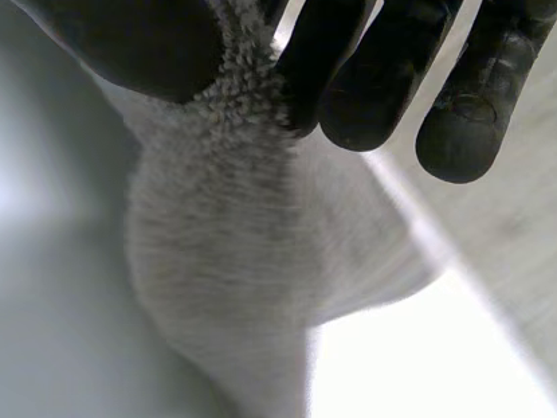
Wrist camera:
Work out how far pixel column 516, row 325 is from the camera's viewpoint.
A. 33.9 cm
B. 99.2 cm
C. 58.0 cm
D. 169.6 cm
C. 58.0 cm
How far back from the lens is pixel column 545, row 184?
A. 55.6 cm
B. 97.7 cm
A. 55.6 cm
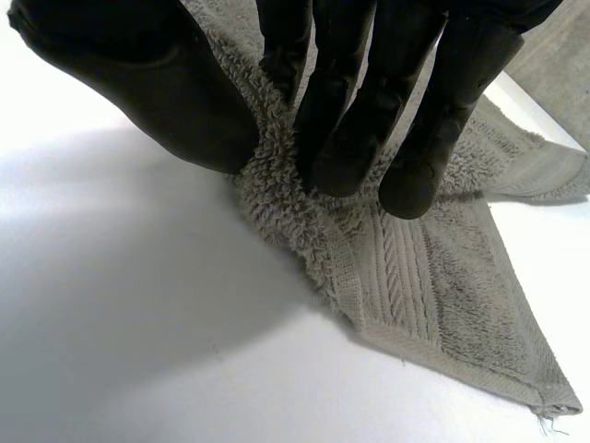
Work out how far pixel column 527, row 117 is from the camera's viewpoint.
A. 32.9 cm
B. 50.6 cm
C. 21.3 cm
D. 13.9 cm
B. 50.6 cm
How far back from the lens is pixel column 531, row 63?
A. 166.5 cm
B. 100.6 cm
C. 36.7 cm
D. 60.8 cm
D. 60.8 cm
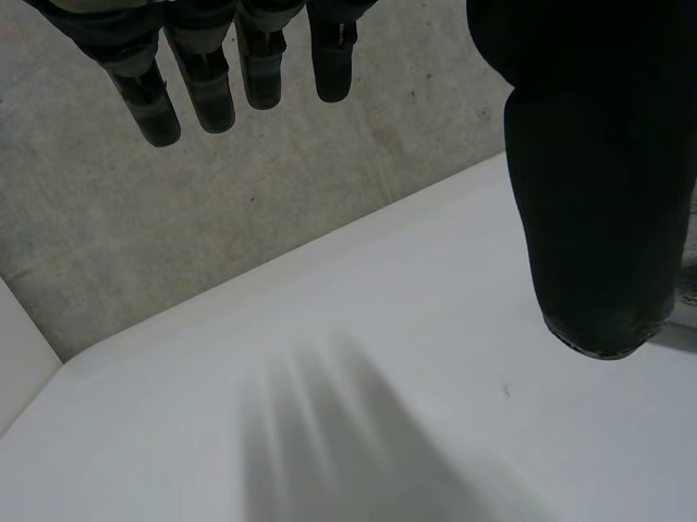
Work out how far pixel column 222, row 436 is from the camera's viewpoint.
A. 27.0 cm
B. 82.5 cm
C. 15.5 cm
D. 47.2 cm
A. 27.0 cm
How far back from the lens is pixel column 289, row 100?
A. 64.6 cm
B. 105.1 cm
A. 64.6 cm
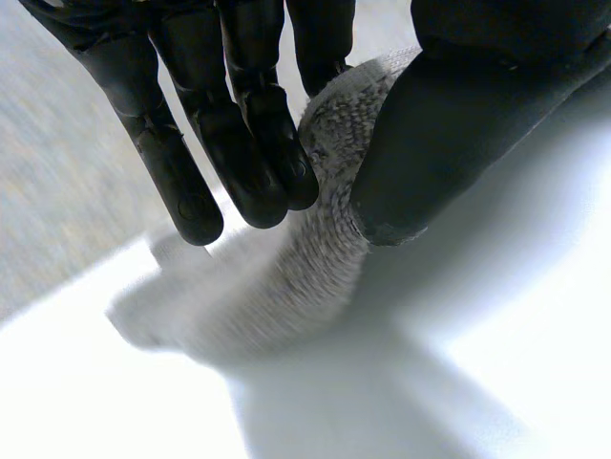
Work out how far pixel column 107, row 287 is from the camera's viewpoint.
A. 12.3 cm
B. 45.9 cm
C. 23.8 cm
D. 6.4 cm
B. 45.9 cm
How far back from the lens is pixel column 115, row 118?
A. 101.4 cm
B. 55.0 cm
B. 55.0 cm
